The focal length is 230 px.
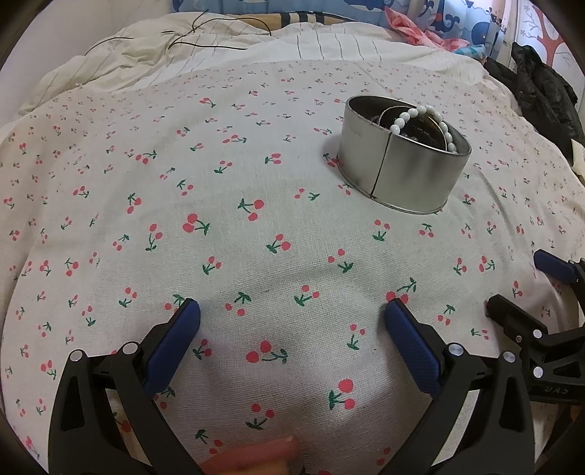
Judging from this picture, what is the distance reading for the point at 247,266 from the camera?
4.31 inches

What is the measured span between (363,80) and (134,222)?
1.169 feet

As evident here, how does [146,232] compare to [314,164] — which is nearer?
[146,232]

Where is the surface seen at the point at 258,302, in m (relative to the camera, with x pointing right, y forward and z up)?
(-0.015, 0.100, -0.029)

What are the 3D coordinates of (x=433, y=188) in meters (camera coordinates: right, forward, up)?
(0.089, 0.118, 0.031)

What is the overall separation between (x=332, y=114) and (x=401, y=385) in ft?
0.773

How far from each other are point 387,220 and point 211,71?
0.416 m

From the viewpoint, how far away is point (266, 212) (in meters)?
0.126

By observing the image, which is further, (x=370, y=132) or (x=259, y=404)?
(x=370, y=132)

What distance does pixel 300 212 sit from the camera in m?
0.126

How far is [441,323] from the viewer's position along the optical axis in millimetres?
92

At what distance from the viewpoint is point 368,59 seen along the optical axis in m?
0.413

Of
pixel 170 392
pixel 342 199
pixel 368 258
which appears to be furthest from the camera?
pixel 342 199

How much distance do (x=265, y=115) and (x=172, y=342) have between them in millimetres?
200

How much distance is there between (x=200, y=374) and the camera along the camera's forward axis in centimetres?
7.9

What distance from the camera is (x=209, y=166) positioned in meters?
0.146

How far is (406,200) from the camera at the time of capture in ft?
0.421
